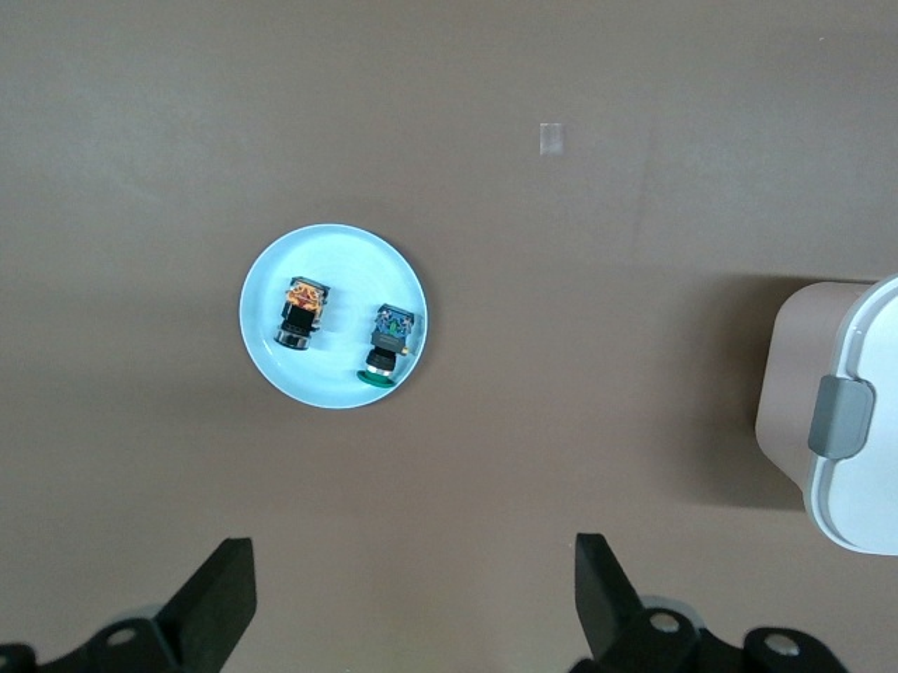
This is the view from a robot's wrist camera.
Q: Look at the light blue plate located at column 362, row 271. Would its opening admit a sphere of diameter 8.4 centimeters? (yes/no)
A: yes
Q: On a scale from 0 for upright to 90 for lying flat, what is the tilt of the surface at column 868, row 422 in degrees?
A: 81
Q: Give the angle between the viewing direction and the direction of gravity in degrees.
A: 11
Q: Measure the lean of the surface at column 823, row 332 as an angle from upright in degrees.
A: 14
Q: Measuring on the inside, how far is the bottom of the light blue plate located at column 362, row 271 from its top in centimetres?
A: 1.6
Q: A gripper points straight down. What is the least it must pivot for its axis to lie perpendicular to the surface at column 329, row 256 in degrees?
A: 2
